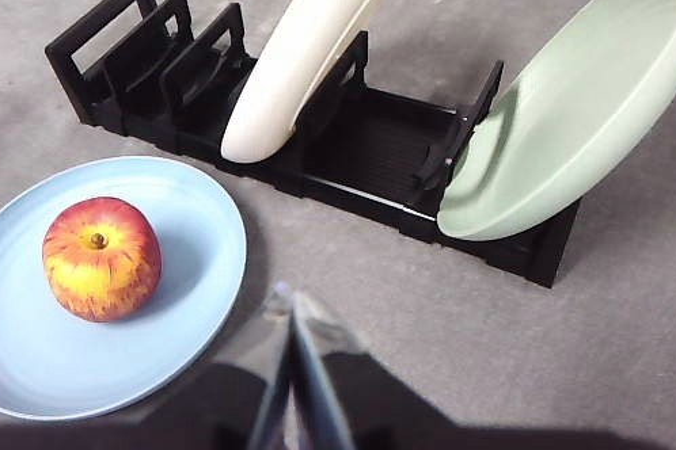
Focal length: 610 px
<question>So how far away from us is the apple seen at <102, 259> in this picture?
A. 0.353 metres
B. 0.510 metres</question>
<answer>A</answer>
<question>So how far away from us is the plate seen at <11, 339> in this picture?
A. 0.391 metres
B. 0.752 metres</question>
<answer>A</answer>
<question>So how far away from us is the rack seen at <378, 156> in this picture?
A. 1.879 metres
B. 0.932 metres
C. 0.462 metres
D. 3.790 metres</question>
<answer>C</answer>
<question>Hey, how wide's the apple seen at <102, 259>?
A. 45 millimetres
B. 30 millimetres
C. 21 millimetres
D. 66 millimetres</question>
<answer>D</answer>
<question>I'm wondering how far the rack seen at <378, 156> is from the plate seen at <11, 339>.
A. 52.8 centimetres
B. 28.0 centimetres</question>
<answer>B</answer>
